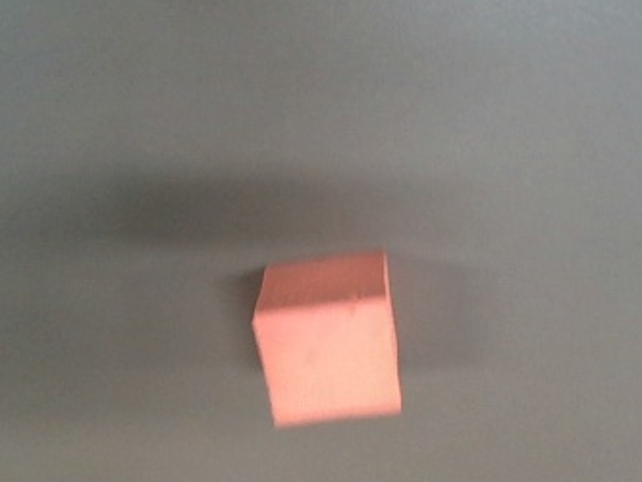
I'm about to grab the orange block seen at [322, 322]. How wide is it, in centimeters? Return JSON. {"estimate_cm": 6.3}
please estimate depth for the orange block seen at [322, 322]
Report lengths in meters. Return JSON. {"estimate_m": 0.344}
